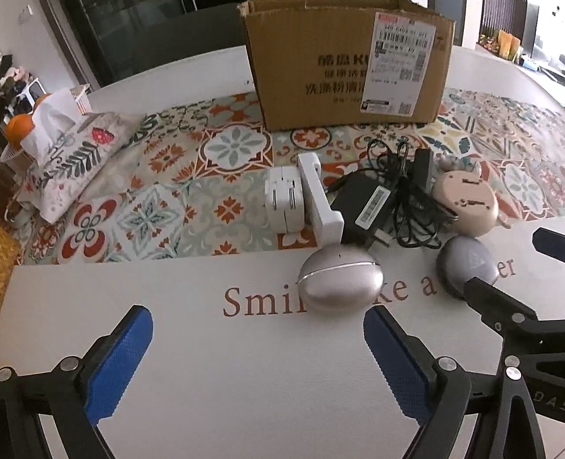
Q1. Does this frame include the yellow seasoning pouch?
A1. No.

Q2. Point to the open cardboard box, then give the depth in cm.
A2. (349, 66), 24.3 cm

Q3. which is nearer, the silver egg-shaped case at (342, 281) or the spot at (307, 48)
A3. silver egg-shaped case at (342, 281)

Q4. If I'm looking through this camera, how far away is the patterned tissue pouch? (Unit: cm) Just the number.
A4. 27.7

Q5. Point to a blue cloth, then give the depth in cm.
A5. Not found.

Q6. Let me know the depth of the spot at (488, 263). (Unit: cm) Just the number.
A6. 17.0

